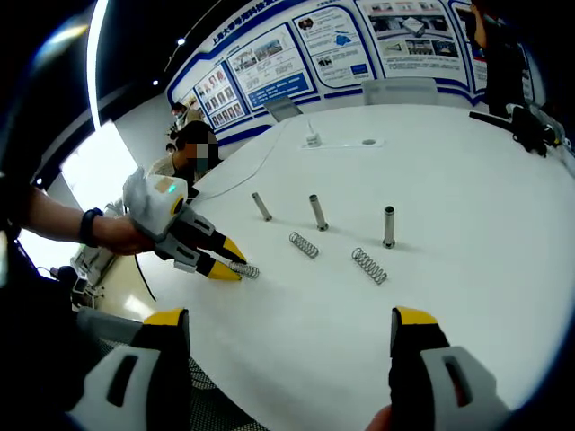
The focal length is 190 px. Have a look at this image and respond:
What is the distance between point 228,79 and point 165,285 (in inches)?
125.11

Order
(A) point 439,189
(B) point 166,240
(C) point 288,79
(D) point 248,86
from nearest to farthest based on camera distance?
(B) point 166,240 → (A) point 439,189 → (C) point 288,79 → (D) point 248,86

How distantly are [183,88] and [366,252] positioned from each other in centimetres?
452.1

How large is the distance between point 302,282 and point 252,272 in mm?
77

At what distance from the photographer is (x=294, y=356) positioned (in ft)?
0.524

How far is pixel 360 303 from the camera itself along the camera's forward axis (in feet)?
0.588

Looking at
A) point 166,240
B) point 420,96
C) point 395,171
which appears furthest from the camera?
point 420,96

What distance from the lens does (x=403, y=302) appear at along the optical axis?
0.159 meters

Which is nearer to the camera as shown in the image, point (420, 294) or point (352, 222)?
point (420, 294)

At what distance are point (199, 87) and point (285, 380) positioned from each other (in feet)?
13.418

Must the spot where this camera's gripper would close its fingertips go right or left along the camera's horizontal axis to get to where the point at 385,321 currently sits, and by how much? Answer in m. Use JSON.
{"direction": "right", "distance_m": 0.091}

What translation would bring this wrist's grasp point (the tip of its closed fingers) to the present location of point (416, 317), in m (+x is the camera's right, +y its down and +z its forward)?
(0.065, -0.009, -0.048)

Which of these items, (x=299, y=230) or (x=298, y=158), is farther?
(x=298, y=158)

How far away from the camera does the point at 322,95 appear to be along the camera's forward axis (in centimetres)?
190.9

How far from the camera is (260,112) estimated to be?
253.6 centimetres

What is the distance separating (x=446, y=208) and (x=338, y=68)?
217.2cm

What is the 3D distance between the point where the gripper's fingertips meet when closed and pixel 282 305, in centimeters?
9.5

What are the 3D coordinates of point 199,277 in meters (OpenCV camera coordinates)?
(-0.166, 0.099, 0.302)

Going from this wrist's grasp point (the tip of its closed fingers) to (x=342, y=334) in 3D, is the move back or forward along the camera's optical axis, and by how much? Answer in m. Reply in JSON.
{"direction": "forward", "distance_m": 0.036}

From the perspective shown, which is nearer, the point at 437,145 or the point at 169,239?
the point at 169,239

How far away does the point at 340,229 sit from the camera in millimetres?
270

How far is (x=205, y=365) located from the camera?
171 millimetres

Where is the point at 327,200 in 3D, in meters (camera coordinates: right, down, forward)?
(0.065, -0.039, 0.332)

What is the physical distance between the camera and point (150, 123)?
123.78 inches

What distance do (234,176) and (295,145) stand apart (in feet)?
0.777

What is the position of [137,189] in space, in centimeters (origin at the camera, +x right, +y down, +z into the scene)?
(-16.0, -3.4, 14.8)

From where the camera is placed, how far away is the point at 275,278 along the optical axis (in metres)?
0.246
